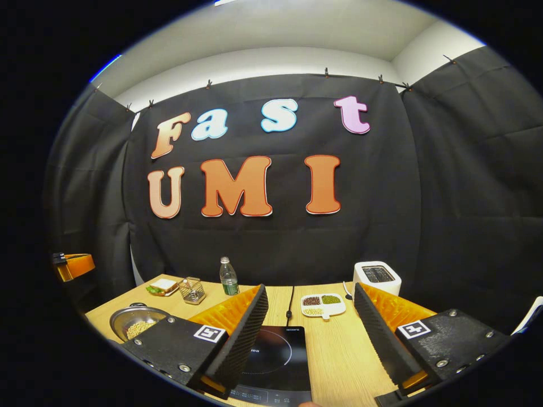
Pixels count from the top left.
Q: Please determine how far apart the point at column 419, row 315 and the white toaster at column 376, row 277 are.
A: about 0.492 metres
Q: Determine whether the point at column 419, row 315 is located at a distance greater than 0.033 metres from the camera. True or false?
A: true
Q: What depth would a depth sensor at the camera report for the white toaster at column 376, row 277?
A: about 0.451 metres
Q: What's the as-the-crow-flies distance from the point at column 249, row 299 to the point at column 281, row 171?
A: about 0.827 metres
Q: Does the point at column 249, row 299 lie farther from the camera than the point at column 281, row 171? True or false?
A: false
